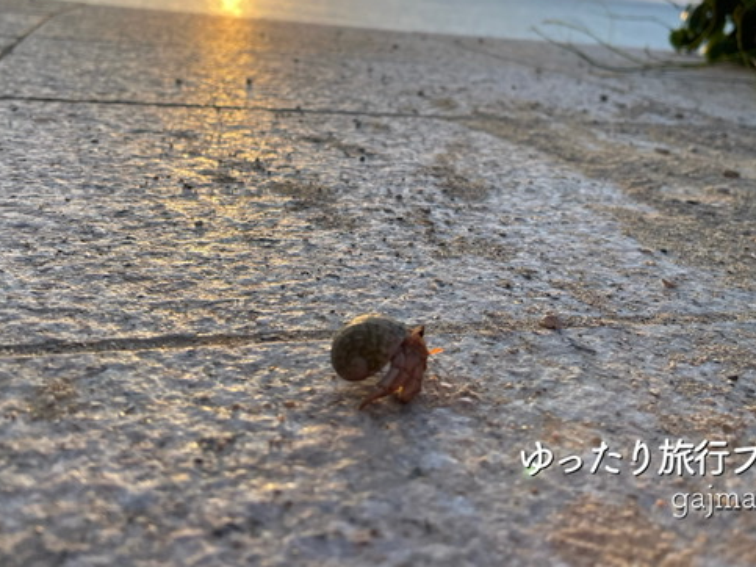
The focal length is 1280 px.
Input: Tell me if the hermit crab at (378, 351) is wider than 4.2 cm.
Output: No.
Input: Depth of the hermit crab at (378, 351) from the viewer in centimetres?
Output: Approximately 27.3 cm.
